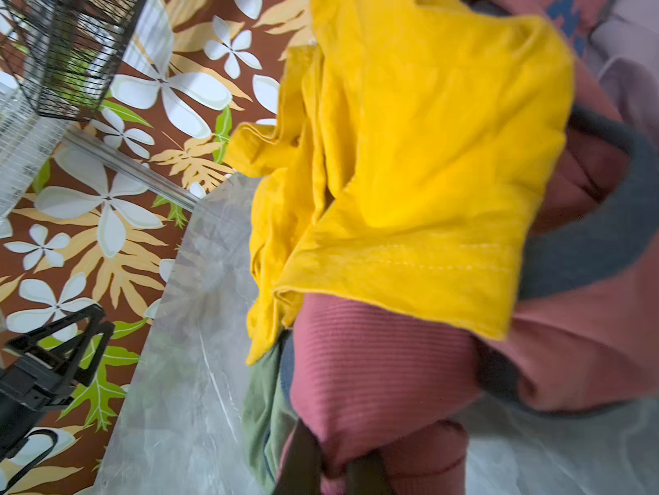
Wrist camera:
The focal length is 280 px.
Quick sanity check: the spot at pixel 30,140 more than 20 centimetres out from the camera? yes
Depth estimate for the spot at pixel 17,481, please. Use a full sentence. From where the picture was taken, the spot at pixel 17,481 is about 48.1 centimetres away.
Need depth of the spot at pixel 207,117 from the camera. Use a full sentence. Along the camera's viewing axis, the spot at pixel 207,117 is 62.0 centimetres out.
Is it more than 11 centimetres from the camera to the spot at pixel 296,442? no
